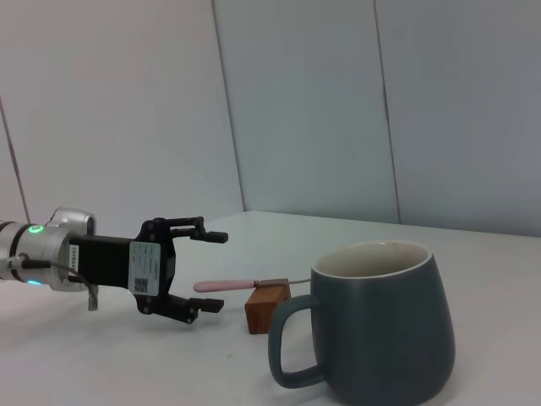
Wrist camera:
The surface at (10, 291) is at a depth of 770 mm.
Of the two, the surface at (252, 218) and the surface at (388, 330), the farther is the surface at (252, 218).
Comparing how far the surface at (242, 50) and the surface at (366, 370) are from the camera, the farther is the surface at (242, 50).
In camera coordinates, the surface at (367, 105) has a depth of 785 mm.
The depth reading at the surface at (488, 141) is 653 mm.
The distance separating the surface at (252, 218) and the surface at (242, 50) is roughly 326 mm.
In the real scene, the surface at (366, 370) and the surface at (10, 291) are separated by 634 mm, point to point.
